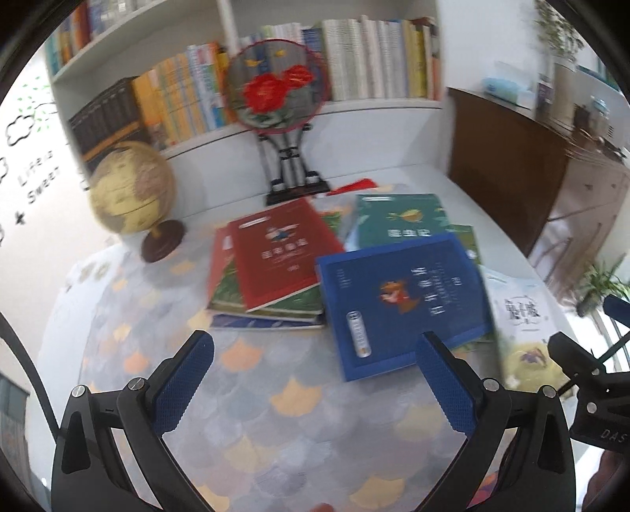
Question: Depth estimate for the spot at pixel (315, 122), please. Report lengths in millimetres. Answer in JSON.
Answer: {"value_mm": 460}

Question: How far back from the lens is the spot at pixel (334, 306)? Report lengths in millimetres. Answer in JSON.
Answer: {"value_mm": 287}

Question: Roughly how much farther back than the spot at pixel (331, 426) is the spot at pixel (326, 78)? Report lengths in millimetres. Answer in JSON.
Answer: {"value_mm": 132}

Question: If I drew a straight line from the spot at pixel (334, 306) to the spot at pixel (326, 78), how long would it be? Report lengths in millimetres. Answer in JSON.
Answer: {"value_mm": 395}

